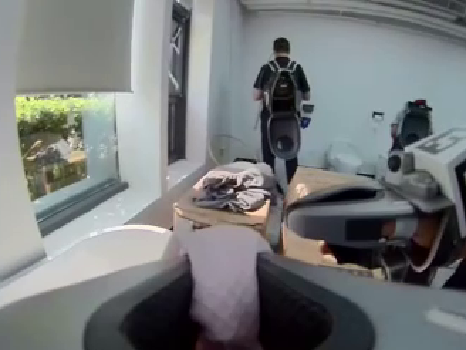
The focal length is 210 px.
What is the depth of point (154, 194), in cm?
138.2
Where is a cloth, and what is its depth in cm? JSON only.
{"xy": [245, 189], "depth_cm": 118.9}
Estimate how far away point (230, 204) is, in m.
1.098
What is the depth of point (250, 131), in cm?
337.3
